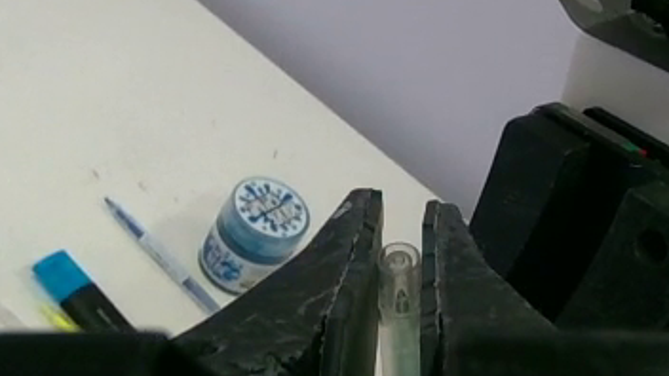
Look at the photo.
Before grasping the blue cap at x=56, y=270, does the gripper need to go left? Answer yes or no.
Yes.
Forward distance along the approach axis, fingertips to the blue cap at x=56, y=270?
159 mm or so.
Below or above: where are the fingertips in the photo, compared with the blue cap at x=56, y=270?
The fingertips appear above the blue cap at x=56, y=270 in the photo.
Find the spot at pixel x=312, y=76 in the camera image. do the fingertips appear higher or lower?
In the camera image, the fingertips appear lower than the spot at pixel x=312, y=76.
